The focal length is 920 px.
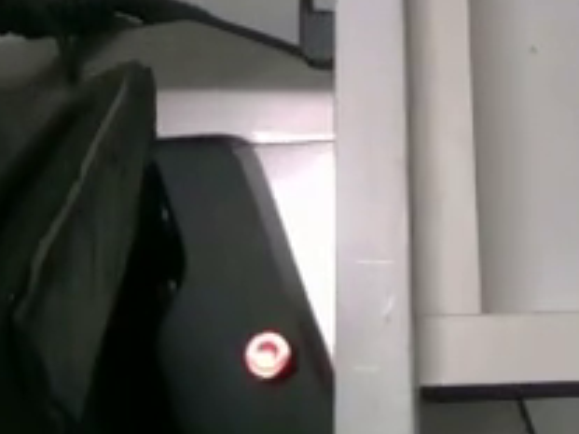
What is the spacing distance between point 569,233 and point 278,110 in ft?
0.903

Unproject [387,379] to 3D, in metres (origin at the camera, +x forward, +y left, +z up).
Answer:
(0.213, -0.023, -0.036)

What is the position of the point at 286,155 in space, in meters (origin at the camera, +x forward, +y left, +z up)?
(0.601, 0.000, 0.040)

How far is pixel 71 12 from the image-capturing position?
0.641 meters

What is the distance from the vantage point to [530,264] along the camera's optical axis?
0.374 m

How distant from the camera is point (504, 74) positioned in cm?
39.0

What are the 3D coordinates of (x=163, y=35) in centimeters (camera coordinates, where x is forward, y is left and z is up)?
(64.0, 8.4, 12.5)

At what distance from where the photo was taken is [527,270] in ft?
1.227

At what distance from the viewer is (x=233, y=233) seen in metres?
0.598

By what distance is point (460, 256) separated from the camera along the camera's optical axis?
0.251 meters

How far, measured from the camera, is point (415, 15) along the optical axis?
0.847ft

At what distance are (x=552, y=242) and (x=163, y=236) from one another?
299 millimetres

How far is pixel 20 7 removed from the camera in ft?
2.067

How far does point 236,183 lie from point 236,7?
280 mm

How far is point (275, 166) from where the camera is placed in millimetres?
600
